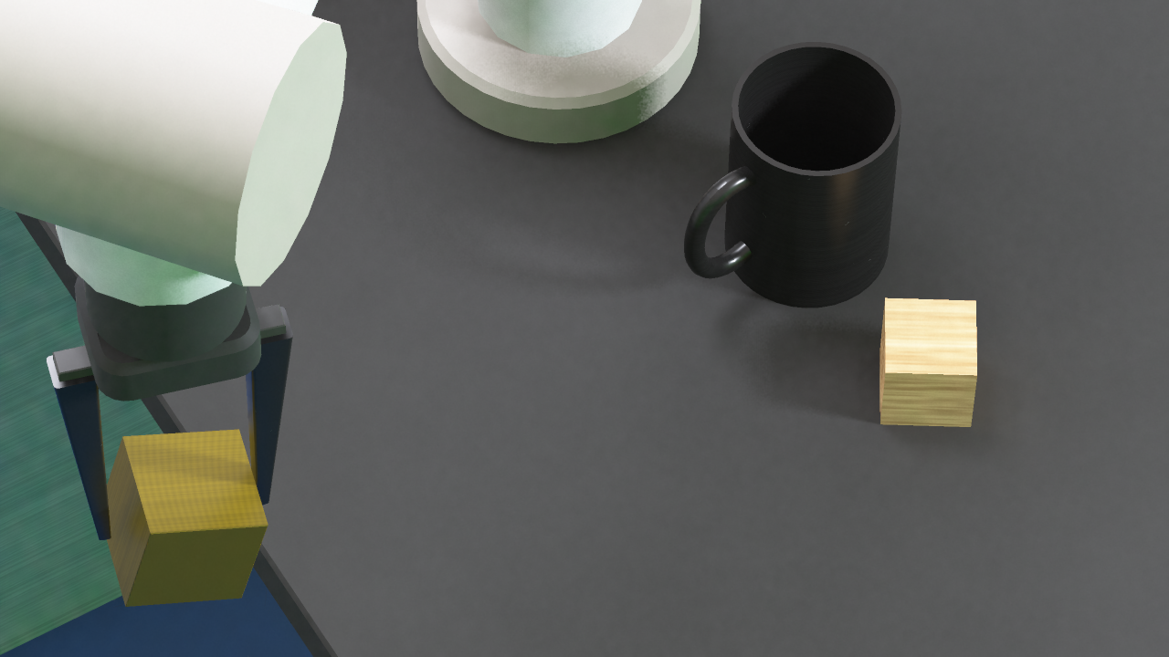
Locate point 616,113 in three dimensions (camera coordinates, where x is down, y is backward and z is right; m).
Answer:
(-0.104, -2.520, 0.015)

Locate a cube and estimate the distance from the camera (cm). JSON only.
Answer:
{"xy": [184, 517], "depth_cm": 215.8}

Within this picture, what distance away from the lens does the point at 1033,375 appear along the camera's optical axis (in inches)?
96.76

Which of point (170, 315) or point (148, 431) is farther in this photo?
point (148, 431)

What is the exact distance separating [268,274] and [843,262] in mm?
530

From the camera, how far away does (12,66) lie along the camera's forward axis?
75.97 inches

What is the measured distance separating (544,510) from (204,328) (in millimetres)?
403

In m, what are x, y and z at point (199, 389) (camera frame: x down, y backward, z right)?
(0.029, -2.448, -0.181)

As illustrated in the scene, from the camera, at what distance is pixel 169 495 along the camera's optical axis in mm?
2163

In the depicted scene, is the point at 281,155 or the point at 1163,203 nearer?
the point at 281,155

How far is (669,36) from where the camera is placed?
2530 millimetres

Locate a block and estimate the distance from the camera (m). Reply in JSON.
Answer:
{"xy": [928, 362], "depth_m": 2.409}

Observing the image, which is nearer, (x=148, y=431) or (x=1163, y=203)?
(x=1163, y=203)

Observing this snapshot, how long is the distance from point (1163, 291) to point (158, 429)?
2.832ft

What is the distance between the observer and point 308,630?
2383 mm

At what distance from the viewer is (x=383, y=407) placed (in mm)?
2443

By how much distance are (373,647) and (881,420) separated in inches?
10.49

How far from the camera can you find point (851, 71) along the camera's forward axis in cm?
244.6

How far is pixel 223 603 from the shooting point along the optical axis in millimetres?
3275
